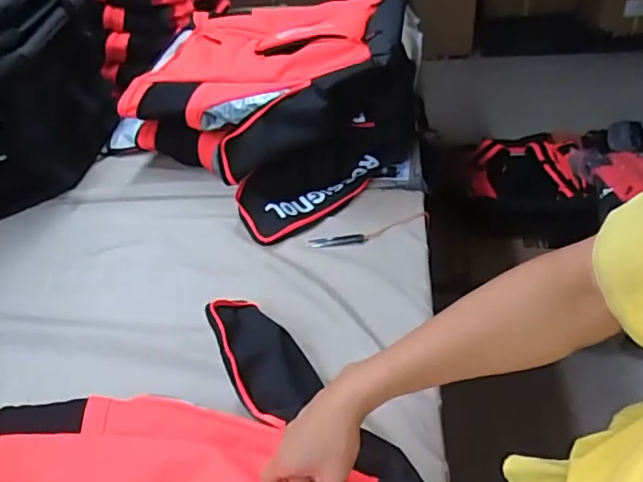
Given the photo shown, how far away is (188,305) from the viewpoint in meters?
0.890

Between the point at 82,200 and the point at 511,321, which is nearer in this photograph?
the point at 511,321

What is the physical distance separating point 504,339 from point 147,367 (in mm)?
552

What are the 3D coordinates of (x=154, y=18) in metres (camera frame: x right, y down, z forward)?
(-0.422, -0.565, 1.367)

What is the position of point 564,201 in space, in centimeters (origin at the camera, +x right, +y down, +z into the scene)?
(77.6, -12.5, 169.2)

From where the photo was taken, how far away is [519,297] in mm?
462

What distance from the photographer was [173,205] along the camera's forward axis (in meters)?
1.082

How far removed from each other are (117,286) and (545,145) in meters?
1.683

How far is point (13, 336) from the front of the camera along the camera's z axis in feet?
2.817

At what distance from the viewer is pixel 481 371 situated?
0.492m

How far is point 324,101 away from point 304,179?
15.6cm

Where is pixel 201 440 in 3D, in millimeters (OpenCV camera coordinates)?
(-135, 227, 611)

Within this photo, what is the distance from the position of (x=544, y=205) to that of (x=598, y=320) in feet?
4.475

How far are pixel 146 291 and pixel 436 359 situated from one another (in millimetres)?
599

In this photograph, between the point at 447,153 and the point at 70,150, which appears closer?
the point at 70,150

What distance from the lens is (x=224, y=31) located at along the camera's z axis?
4.216ft

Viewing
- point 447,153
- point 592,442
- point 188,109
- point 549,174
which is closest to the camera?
point 592,442

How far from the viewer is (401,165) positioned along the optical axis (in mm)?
1128

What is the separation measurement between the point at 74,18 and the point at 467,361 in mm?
1077

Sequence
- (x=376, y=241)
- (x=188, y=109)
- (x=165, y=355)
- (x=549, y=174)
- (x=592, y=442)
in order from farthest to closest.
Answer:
(x=549, y=174) → (x=188, y=109) → (x=376, y=241) → (x=165, y=355) → (x=592, y=442)

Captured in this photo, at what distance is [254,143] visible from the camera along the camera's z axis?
0.994 metres

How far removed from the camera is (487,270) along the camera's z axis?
1778 mm

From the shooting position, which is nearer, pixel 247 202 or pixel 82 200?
pixel 247 202
